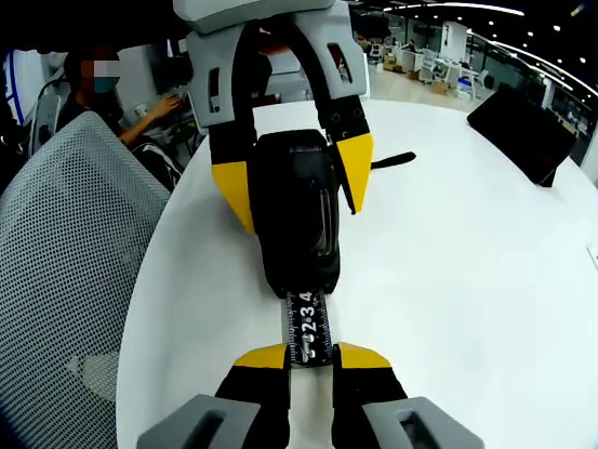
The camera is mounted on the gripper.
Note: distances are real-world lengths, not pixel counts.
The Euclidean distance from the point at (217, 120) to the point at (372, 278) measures fourteen centimetres.
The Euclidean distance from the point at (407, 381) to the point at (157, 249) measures twenty-three centimetres.
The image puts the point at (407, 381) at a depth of ten centimetres.
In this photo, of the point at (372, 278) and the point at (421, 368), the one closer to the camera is the point at (421, 368).
